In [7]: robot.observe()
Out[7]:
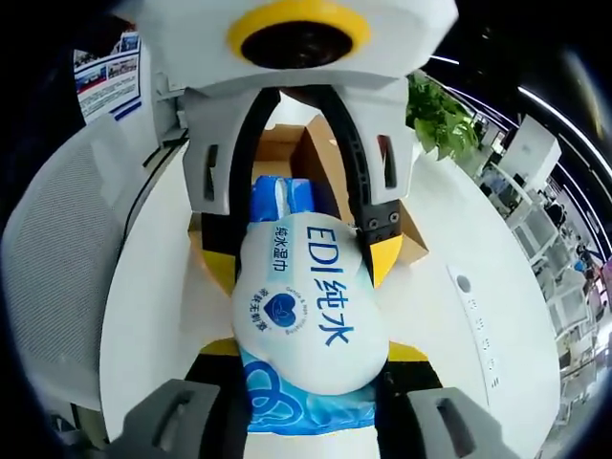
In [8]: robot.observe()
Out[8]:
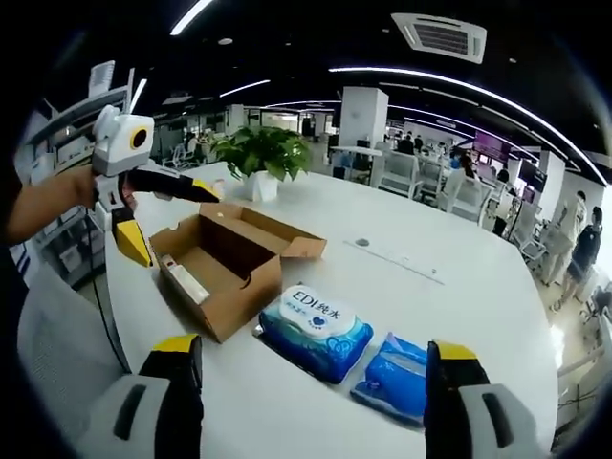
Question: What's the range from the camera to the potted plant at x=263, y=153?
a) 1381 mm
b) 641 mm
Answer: b

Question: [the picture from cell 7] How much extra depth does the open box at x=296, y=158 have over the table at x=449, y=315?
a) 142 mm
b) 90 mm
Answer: a

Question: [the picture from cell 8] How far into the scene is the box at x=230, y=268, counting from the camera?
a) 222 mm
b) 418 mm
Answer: b

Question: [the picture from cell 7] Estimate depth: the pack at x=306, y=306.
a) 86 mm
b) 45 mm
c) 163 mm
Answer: a

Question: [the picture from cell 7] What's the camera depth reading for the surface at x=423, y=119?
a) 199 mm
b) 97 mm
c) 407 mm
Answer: c

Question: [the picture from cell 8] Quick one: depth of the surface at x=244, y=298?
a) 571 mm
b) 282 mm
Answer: b

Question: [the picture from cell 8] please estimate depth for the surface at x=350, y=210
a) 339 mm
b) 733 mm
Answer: b

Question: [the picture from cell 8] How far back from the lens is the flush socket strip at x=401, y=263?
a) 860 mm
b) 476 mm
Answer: b

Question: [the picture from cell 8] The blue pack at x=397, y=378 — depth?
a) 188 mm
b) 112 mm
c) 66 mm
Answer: a

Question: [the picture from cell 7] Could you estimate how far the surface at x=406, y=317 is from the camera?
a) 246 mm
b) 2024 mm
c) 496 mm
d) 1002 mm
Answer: a

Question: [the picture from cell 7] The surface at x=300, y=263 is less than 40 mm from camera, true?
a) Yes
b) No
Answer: b

